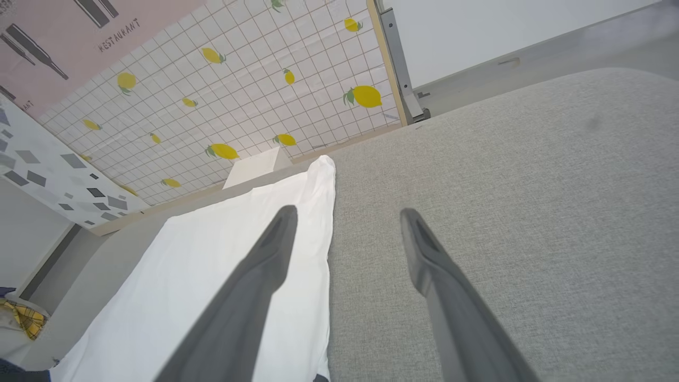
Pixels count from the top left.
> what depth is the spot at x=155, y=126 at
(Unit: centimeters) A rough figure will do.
~95 cm.
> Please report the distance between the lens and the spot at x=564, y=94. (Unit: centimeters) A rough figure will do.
~32 cm.
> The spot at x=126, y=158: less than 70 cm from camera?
No.
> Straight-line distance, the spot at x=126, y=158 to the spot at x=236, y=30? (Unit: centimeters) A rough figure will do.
~76 cm.
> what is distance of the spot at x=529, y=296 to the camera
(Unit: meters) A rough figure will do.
~0.19 m.
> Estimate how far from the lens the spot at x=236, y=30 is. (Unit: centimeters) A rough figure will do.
~73 cm.
